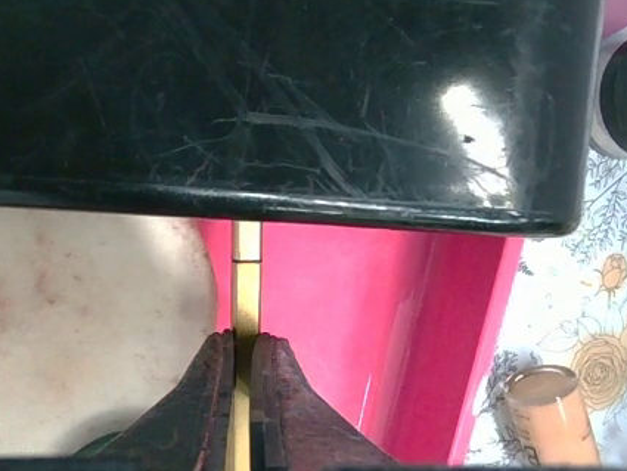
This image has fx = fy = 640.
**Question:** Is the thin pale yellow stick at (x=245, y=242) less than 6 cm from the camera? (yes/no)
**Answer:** no

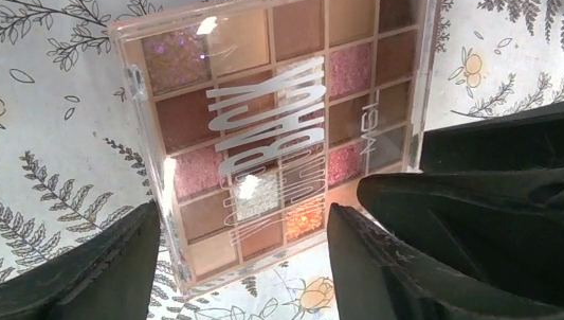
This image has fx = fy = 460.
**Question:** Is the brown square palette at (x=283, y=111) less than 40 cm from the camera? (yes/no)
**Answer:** yes

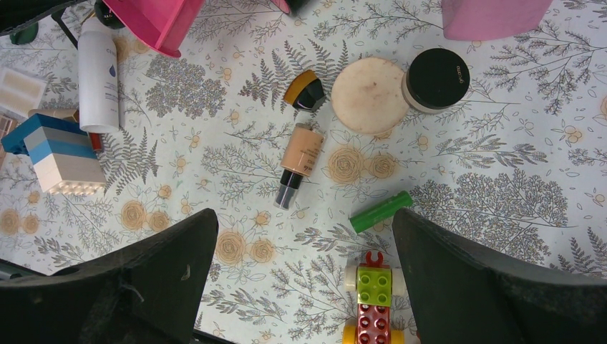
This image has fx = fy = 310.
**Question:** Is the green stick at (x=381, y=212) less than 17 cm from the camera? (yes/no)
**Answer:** no

